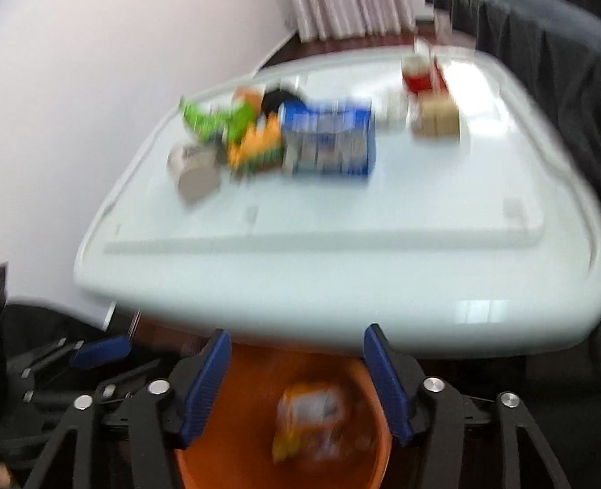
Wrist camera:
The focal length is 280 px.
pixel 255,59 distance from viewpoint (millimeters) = 1250
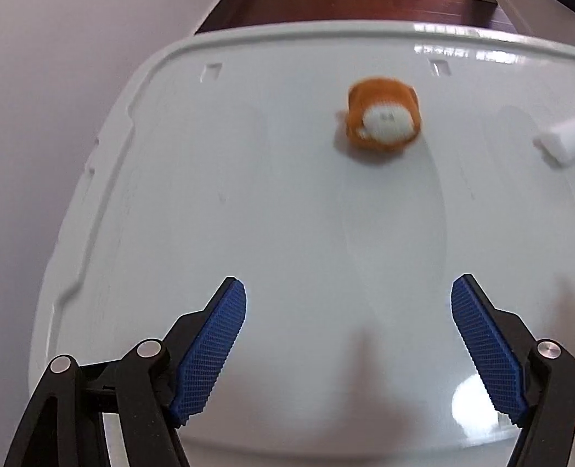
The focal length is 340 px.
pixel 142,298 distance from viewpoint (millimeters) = 210
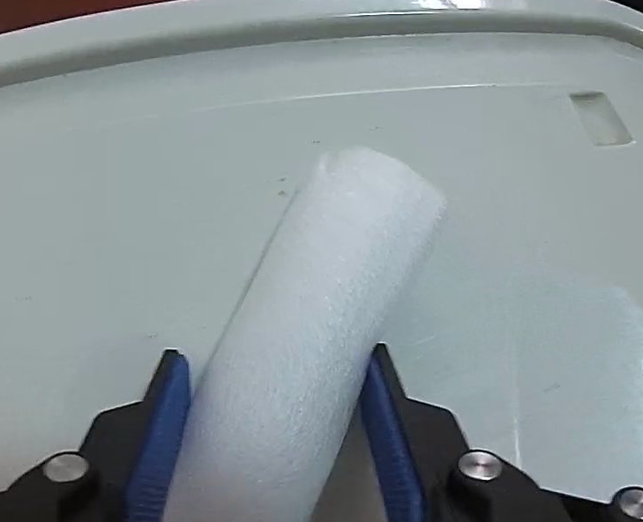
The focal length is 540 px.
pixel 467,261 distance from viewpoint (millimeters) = 148
